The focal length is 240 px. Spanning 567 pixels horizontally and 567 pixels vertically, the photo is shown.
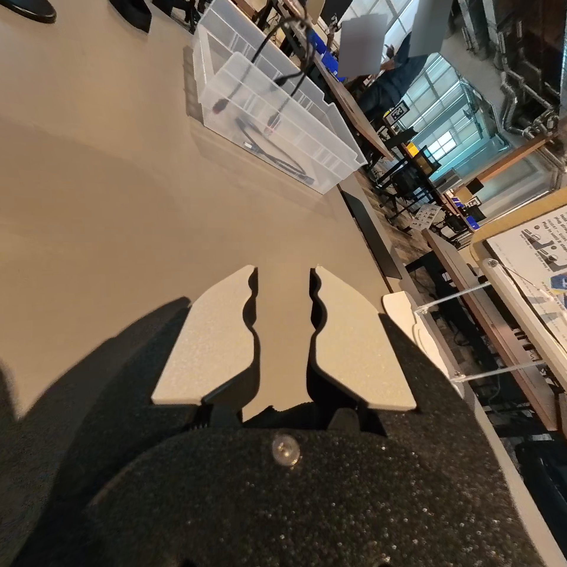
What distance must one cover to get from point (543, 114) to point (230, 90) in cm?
733.2

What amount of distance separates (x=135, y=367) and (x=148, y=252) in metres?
0.153

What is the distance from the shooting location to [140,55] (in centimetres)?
32.8

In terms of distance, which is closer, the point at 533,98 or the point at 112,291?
the point at 112,291

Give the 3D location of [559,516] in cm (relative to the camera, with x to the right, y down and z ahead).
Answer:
(152.2, 128.7, 131.4)

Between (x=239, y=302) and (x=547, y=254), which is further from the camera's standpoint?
(x=547, y=254)

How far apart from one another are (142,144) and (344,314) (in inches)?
11.09

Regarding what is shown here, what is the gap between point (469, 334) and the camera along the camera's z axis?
1462 millimetres

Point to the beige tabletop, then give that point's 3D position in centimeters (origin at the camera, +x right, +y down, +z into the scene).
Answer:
(107,199), at (-14.5, -6.9, 19.6)

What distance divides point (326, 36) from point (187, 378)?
504.2 centimetres

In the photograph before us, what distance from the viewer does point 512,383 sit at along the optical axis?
4.172 feet

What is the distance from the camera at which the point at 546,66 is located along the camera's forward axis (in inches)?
167.64

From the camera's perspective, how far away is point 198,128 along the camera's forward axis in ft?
1.093

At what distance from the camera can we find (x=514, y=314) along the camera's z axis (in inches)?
15.74

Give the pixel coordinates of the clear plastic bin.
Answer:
(306, 128)

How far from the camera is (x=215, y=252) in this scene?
244 mm

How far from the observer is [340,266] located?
1.320ft

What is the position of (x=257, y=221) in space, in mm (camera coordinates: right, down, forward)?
(-35, -82, 315)
